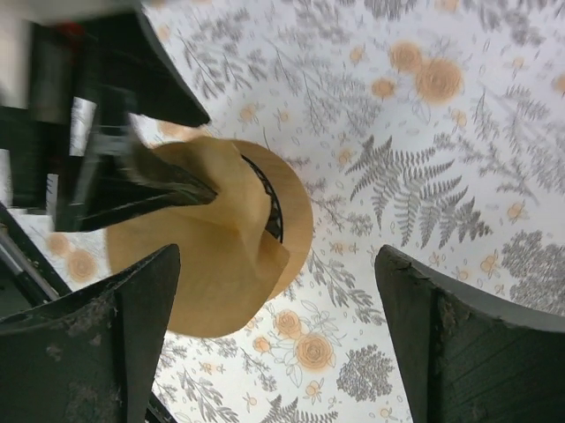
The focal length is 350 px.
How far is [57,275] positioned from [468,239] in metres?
0.472

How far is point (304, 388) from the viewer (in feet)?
1.239

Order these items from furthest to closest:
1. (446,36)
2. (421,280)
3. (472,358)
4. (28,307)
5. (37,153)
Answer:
1. (28,307)
2. (446,36)
3. (37,153)
4. (421,280)
5. (472,358)

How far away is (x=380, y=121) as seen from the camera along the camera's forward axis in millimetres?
361

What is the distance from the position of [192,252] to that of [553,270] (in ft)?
1.161

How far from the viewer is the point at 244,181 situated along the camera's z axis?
0.610 ft

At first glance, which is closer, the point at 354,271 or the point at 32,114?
the point at 32,114

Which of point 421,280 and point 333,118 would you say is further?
point 333,118

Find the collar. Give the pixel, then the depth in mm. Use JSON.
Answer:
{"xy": [212, 273], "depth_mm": 194}

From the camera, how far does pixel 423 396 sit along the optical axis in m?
0.102

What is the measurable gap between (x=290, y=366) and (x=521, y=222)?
282 millimetres

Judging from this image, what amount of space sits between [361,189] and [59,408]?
1.079 ft

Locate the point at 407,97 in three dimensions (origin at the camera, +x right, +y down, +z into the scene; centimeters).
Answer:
(13.1, -12.0, 35.7)

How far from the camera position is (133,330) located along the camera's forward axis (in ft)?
0.339

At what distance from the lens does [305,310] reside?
0.376 m

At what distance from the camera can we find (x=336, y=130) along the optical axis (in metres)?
0.368

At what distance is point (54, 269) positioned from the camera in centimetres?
41.7

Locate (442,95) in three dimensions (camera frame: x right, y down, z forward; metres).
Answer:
(0.166, -0.120, 0.352)
